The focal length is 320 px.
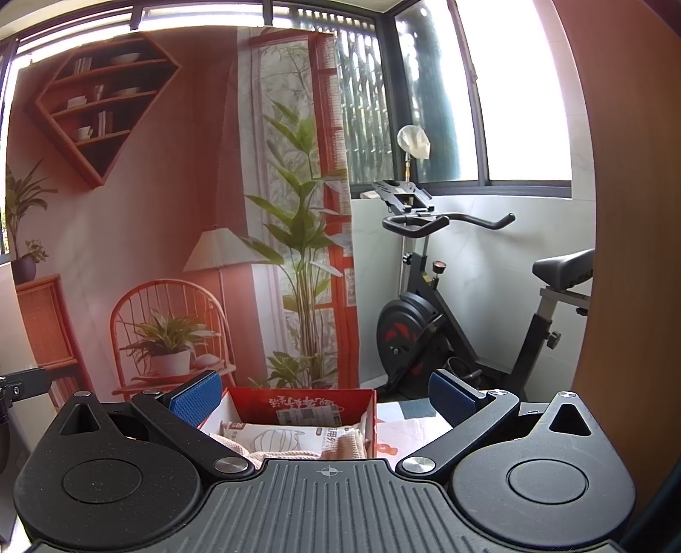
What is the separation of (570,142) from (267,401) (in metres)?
1.229

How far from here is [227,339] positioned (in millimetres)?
1052

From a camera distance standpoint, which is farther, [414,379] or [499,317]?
[414,379]

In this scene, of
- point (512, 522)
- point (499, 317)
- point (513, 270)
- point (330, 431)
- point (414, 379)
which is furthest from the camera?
point (414, 379)

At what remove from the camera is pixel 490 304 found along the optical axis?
126.0 cm

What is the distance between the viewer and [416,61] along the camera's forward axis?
57.86 inches

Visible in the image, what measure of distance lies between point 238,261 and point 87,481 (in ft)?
3.307

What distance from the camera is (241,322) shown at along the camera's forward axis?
1.060 metres

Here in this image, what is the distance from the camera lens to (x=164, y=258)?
2.946ft

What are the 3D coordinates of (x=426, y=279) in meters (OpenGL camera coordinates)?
(0.400, 0.071, -1.227)

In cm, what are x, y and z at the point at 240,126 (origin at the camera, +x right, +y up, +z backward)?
(-27.8, 55.4, -90.5)

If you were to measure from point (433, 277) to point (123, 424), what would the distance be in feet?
4.150

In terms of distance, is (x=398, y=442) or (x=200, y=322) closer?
(x=398, y=442)

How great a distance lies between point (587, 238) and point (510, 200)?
0.363 metres

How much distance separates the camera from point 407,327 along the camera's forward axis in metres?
1.359

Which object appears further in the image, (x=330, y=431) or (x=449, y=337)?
(x=449, y=337)

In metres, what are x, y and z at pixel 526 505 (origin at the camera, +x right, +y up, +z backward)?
(0.036, -0.037, -0.039)

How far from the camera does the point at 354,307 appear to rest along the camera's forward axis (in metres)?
1.242

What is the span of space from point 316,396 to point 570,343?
0.959 meters

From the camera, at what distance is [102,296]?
2.713ft

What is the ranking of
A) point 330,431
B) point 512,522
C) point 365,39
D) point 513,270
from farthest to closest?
point 365,39 → point 513,270 → point 330,431 → point 512,522

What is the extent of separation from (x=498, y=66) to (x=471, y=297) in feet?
3.692

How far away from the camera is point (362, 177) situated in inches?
69.38
